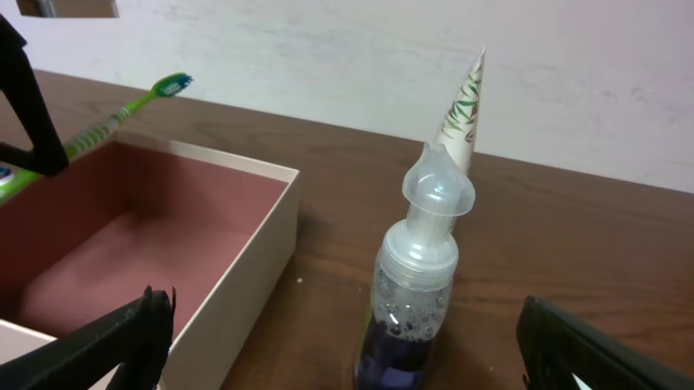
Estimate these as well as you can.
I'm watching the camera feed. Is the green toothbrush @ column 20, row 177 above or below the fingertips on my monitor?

Above.

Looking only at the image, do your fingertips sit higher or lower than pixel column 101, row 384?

Higher.

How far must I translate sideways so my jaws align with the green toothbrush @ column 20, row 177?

Left 8.1 in.

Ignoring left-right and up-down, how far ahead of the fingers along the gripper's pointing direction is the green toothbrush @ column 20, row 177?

5.2 in.

